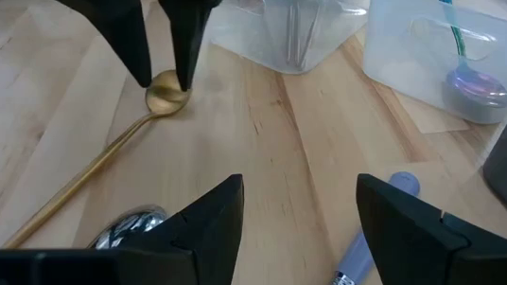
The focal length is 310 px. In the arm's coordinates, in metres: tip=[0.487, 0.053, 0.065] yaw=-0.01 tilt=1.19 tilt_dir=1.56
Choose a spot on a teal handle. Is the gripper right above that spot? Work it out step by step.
Teal handle: at (463, 59)
Spot straight below the gripper: (292, 270)
Gap right in the image ≈ 0.124 m
Gap up in the image ≈ 0.129 m
Image right, in the arm's axes = (cos(yaw), sin(yaw)) = (cos(-0.01), sin(-0.01)) = (1.000, -0.010)
Image up, in the arm's axes = (-sin(yaw), cos(yaw)) = (0.010, 1.000)
Move = gap right * image right + gap up * image up = 0.124 * (1.000, -0.010) + 0.129 * (0.010, 1.000) = (0.125, 0.128) m
Target = tip + move = (0.487, 0.053) + (0.125, 0.128) = (0.612, 0.181) m
Distance to move = sqrt(0.125^2 + 0.128^2) = 0.179 m
Lined up (within 0.02 m)? 0.179 >= 0.02, so no
